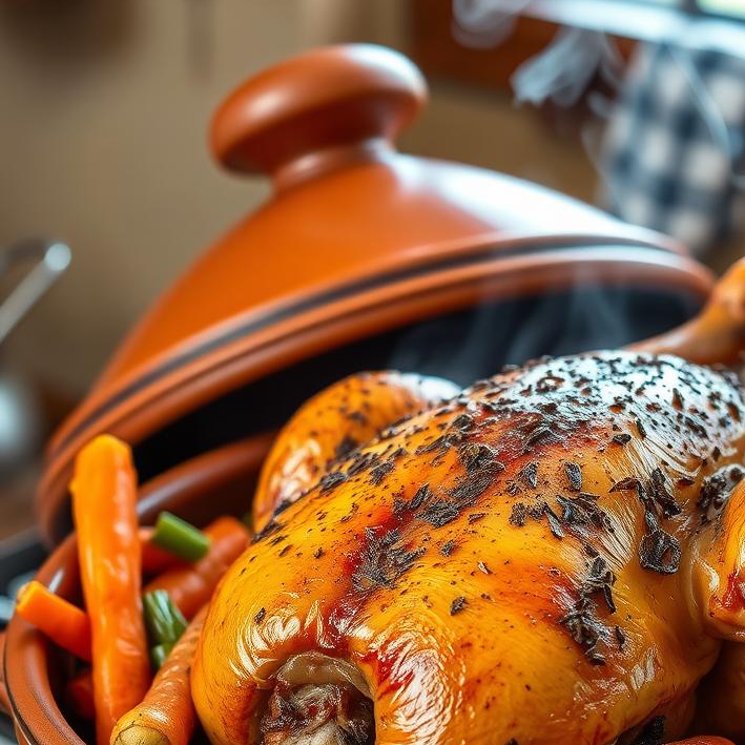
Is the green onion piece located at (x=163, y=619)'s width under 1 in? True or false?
True
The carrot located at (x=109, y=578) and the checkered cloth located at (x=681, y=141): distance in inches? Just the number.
39.1
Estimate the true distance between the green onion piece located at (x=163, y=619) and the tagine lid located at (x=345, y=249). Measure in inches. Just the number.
7.2
